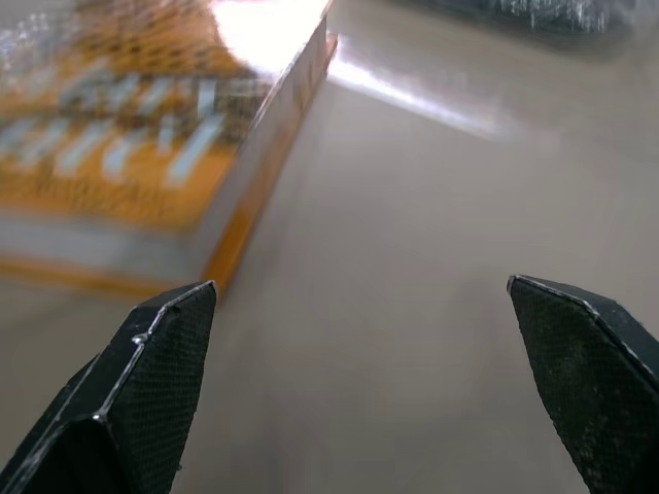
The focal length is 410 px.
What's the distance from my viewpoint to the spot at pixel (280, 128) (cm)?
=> 14.9 centimeters.
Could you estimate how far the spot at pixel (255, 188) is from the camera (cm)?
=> 13.4 centimeters.
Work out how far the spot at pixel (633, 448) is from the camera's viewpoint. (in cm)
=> 6.1 centimeters.
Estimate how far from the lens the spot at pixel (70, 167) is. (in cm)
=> 10.9 centimeters.
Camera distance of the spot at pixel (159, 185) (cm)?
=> 10.5 centimeters.
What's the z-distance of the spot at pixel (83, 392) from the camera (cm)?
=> 5.9 centimeters.
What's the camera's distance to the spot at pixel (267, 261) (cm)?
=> 13.3 centimeters.
